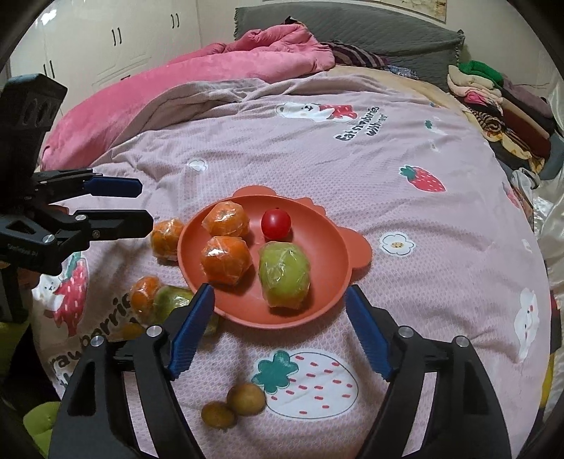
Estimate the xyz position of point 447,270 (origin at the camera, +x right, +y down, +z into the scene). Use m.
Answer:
(0.159, 0.036, 0.157)

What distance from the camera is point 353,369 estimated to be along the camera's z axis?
0.126 m

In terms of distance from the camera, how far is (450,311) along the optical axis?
0.134 m

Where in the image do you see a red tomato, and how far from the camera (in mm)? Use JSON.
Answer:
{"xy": [276, 223], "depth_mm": 201}

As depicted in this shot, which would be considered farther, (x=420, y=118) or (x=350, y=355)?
(x=420, y=118)

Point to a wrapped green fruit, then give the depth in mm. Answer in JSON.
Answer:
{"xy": [284, 275], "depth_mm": 139}

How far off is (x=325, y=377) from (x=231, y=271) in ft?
0.344

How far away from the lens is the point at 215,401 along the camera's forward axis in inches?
4.53

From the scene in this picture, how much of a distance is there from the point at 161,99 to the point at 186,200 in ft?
0.946

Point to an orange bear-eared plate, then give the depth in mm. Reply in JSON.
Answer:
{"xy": [328, 226], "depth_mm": 192}

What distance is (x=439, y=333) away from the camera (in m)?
0.132

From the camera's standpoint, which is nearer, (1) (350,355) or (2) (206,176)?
(1) (350,355)

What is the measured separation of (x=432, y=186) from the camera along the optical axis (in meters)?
0.243

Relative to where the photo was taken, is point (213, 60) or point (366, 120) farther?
point (213, 60)

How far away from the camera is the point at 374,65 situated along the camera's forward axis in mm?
1073

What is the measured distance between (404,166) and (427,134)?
199mm

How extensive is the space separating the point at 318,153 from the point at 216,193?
0.492 feet

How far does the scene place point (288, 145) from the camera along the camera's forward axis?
0.298 m

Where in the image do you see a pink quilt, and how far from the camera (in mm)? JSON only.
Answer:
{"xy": [226, 60], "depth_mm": 462}

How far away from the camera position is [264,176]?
0.261 meters

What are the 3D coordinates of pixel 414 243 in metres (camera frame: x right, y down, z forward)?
(0.131, 0.011, 0.181)
